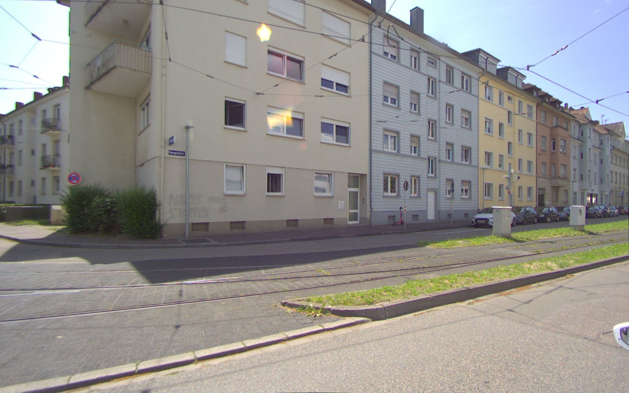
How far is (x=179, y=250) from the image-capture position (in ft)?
32.9

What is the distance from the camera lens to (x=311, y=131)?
1823cm

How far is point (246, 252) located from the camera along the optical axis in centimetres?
912

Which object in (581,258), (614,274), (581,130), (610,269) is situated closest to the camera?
(614,274)

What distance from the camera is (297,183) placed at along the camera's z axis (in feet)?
58.1

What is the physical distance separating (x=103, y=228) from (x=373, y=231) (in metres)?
13.2

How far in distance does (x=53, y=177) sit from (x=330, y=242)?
2759cm

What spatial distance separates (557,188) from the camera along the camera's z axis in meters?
44.6

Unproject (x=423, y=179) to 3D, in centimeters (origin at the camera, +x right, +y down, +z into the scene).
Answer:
(820, -139, 2482)

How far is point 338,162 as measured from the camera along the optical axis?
1954 centimetres

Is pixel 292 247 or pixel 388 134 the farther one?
pixel 388 134

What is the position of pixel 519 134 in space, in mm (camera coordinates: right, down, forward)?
(22893, -7013, 36471)

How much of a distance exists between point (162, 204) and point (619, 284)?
47.0 feet

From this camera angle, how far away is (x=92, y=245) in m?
11.2

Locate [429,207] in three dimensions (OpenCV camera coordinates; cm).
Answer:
(906, 68, 2600)

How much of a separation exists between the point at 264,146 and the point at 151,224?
634cm

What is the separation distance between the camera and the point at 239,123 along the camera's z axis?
51.7ft

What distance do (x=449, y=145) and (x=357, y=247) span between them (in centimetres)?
2069

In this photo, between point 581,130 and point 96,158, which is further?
point 581,130

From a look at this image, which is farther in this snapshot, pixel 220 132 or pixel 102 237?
pixel 220 132

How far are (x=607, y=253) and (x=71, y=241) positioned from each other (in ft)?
58.5

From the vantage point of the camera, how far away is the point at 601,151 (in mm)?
56296

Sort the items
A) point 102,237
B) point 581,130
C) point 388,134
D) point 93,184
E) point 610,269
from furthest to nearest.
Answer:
point 581,130 > point 388,134 > point 93,184 > point 102,237 > point 610,269
